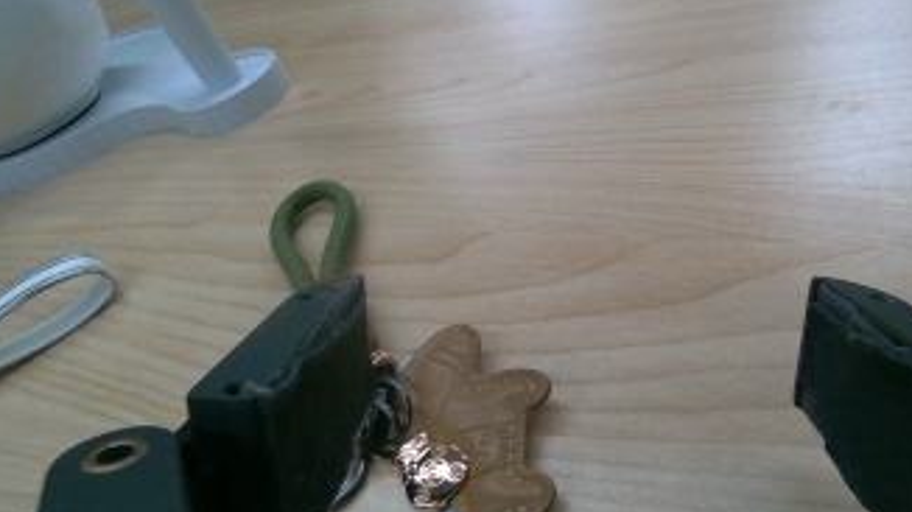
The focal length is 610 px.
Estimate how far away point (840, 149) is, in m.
0.177
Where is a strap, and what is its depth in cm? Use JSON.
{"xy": [68, 267], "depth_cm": 21.6}
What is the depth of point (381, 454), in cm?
14.4
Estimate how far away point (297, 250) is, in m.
0.215
